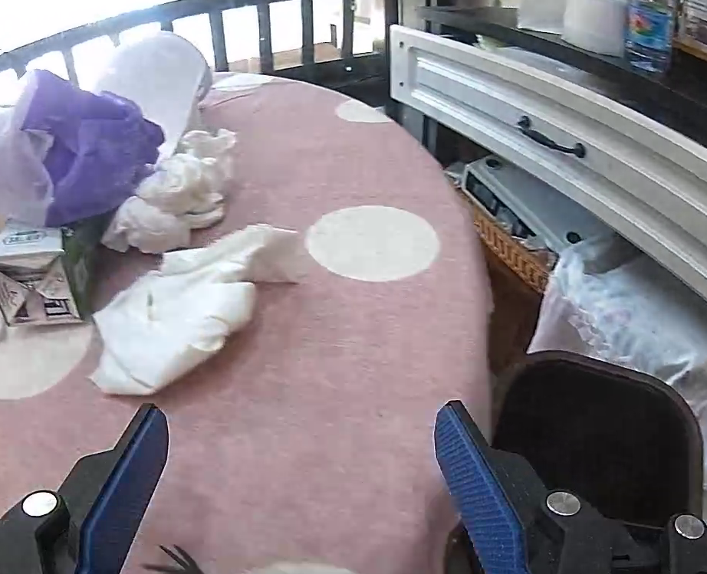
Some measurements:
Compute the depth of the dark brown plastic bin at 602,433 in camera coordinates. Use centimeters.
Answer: 42.0 cm
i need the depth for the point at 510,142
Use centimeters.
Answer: 62.6 cm
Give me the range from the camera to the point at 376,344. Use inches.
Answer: 7.7 in
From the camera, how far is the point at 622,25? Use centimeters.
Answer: 49.2 cm
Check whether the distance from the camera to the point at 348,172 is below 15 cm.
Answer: No
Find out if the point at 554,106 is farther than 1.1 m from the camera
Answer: No
